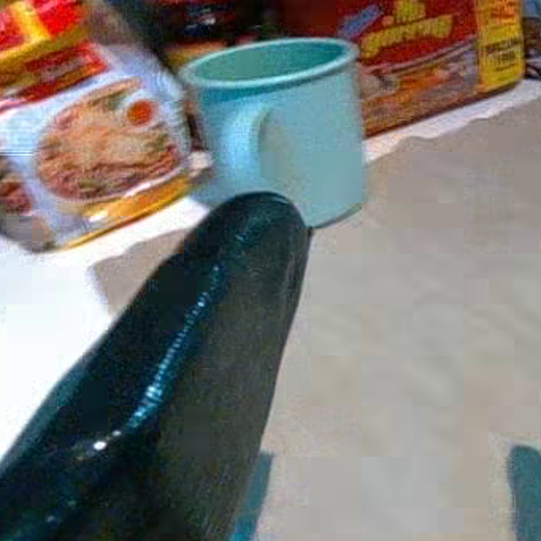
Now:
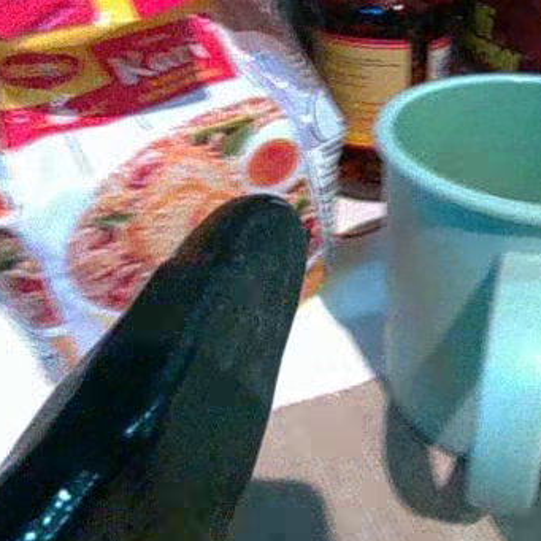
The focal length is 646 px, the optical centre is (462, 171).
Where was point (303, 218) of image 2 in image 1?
[165, 144]
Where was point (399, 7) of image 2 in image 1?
[211, 21]
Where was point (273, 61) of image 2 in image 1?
[131, 58]
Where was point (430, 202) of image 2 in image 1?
[206, 96]
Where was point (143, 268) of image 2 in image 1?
[75, 172]
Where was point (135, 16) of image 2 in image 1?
[46, 37]
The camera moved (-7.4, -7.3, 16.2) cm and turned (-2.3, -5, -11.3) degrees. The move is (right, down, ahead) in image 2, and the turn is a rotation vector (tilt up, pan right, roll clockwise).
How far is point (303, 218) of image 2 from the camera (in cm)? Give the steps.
Same point in image 1: (165, 144)
Lens distortion: small
Corrected for the turn = (165, 144) rotated by (2.3, 5, 11.3) degrees = (242, 69)
Disparity in y = 69 - 218 = -149 px
Pixels from centre = 69 - 171 = -102 px
Depth = (focal length · move down - pixels from centre · move ahead) / disparity = (646 · (-7.3) - (-102) · 16.2) / (-149) = (-4715.8 - (-1652.4)) / (-149) = -3063.4 / (-149) = 20.6 cm
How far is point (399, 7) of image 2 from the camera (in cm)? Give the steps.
Same point in image 1: (211, 21)
Lens distortion: small
Corrected for the turn = (211, 21) rotated by (2.3, 5, 11.3) degrees = (307, -42)
Disparity in x = 307 - 399 = -92 px
Pixels from centre = 307 - 462 = -155 px
Depth = (focal length · move right - pixels from centre · move ahead) / disparity = (646 · (-7.4) - (-155) · 16.2) / (-92) = (-4780.4 - (-2511)) / (-92) = -2269.4 / (-92) = 24.7 cm
